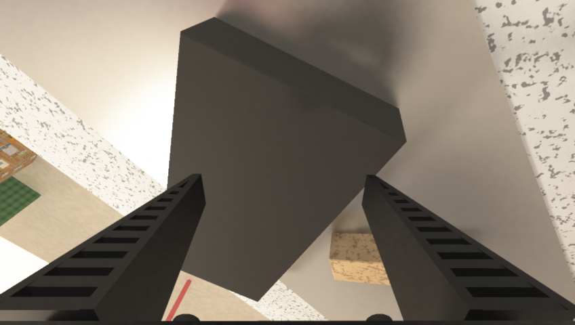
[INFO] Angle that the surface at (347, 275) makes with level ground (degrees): 0
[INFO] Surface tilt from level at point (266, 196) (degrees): 0
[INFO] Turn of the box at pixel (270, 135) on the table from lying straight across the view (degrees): 68
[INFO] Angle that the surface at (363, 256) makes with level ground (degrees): 90
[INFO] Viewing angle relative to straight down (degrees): 41
